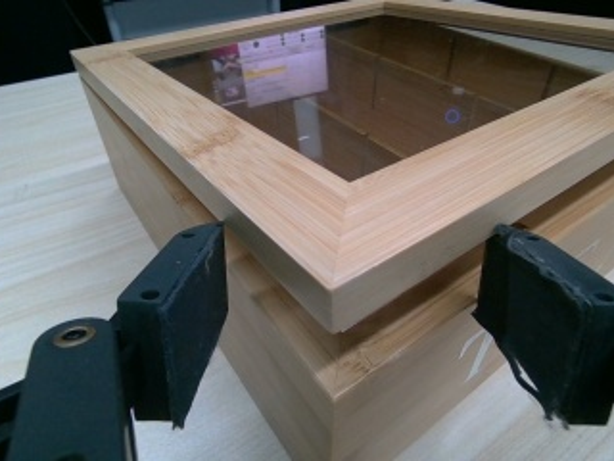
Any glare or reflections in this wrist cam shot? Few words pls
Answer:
Yes, a screen reflected in the glass.
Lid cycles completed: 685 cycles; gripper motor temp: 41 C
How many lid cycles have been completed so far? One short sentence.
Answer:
685 lid cycles have been completed.
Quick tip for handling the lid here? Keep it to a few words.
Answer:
Grip the frame, don't press the glass.
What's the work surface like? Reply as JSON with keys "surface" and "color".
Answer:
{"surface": "tabletop with wood grain", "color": "pale"}
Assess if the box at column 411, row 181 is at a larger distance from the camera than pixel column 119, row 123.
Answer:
No.
